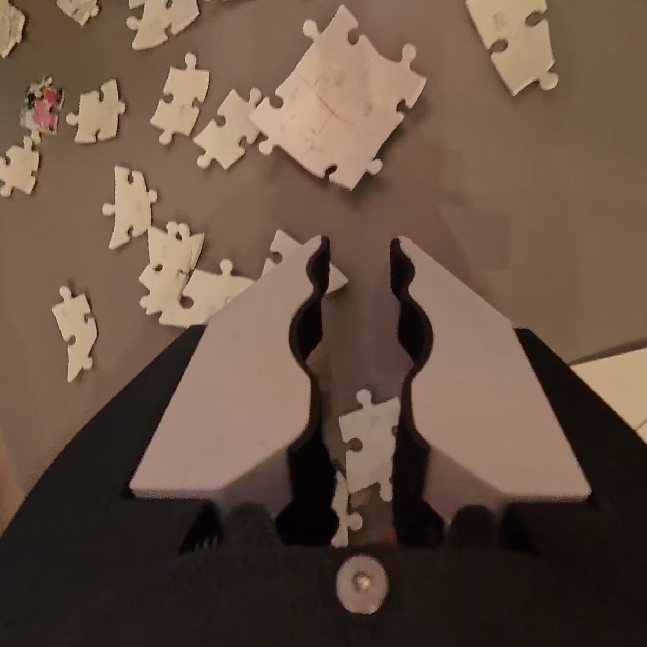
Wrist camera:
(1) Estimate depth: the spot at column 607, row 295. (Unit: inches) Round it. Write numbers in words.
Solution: five inches
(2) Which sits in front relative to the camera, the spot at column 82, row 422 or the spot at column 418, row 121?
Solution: the spot at column 418, row 121
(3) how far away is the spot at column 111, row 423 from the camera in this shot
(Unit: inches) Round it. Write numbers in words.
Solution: three inches
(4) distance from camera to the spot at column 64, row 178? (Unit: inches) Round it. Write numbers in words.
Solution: nine inches
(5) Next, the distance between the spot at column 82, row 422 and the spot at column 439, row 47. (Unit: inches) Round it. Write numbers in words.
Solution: nine inches
